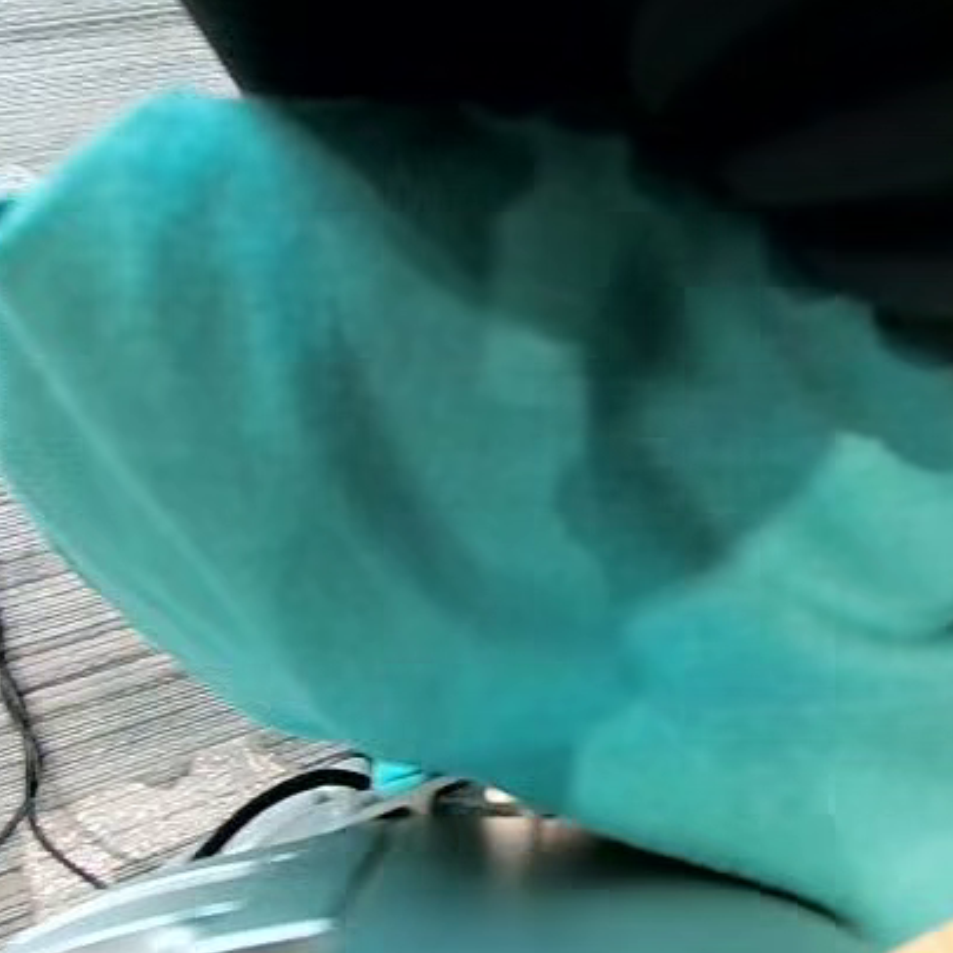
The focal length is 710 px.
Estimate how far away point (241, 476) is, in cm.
7.8
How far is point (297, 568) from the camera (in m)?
0.080
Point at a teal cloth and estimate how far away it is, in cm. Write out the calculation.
Pixel: (452, 434)
Edges: (472, 774), (680, 191)
Apparent size = sqrt((680 - 472)**2 + (774 - 191)**2) = 619 px
Actual size ~ 7.1 cm
Depth = focal length * actual size / apparent size = 710 * 7.1 / 619 = 8.1 cm
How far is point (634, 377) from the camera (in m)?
0.077
